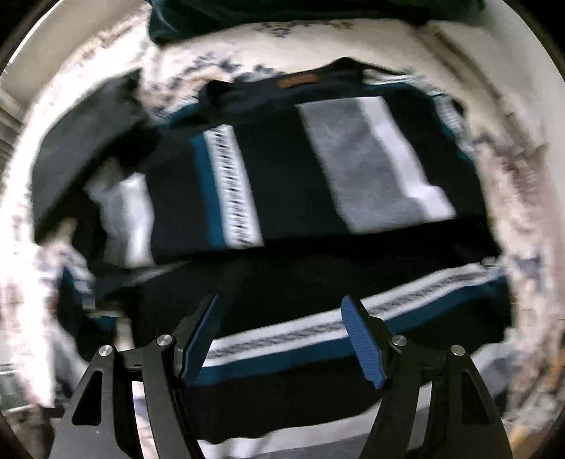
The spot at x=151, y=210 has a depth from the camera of 0.188 meters.
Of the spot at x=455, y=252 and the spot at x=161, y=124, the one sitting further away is the spot at x=161, y=124.
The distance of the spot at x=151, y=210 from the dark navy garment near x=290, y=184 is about 0.138 meters.
